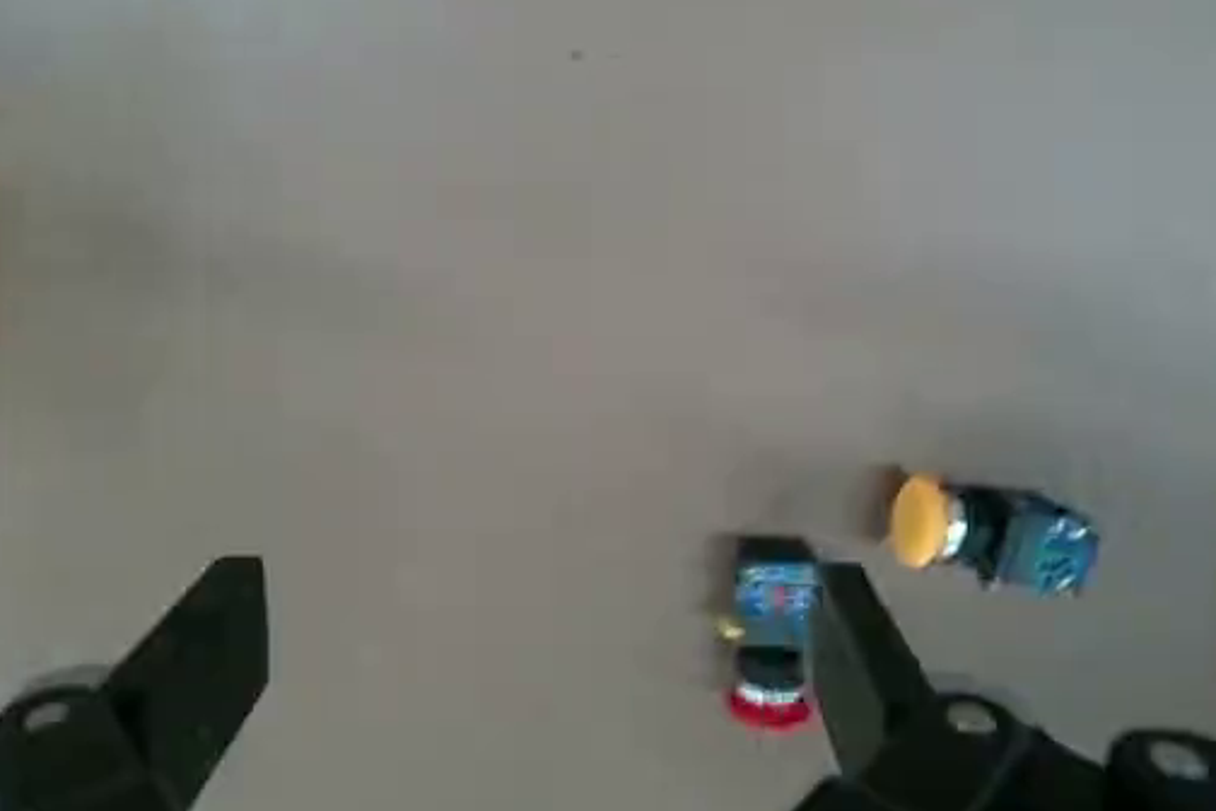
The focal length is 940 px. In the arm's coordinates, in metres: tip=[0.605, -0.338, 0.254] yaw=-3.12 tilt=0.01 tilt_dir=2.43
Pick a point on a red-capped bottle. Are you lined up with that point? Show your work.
Red-capped bottle: pixel (768, 636)
Going straight down, the gripper lands at: (581, 309)
Gap right in the picture: about 0.081 m
Gap up in the picture: about -0.141 m
Picture right, in the arm's axes = (cos(yaw), sin(yaw)) = (cos(-3.12), sin(-3.12)) = (-1.000, -0.022)
Picture up, in the arm's axes = (-sin(yaw), cos(yaw)) = (0.022, -1.000)
Move = gap right * picture right + gap up * picture up = 0.081 * (-1.000, -0.022) + (-0.141) * (0.022, -1.000) = (-0.084, 0.139) m
Goal = tip + move = (0.605, -0.338) + (-0.084, 0.139) = (0.521, -0.199) m
Distance to move = sqrt((-0.084)^2 + 0.139^2) = 0.162 m
Lined up (within 0.02 m)? 0.162 >= 0.02, so no
